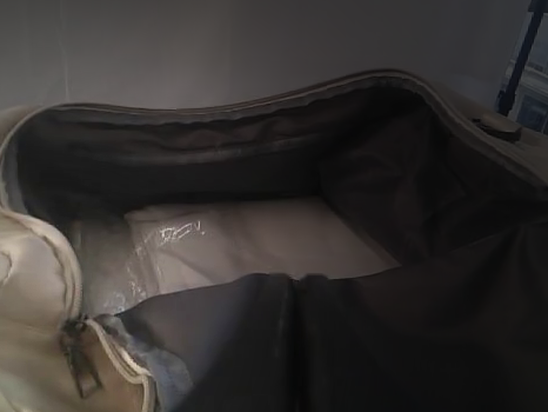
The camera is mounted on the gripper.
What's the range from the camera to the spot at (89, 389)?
Around 29.6 cm.
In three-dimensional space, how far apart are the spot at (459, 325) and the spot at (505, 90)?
Around 93.4 cm.
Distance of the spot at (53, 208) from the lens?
Around 46.4 cm.
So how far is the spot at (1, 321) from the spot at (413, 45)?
Around 75.9 cm.
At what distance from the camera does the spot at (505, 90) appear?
Around 117.9 cm.
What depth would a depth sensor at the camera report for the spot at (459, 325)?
Around 37.7 cm.
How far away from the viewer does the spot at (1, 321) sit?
Around 27.8 cm.
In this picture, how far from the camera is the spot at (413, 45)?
Around 88.4 cm.
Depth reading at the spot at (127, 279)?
Around 43.3 cm.
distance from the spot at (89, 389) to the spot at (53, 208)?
Around 20.6 cm.
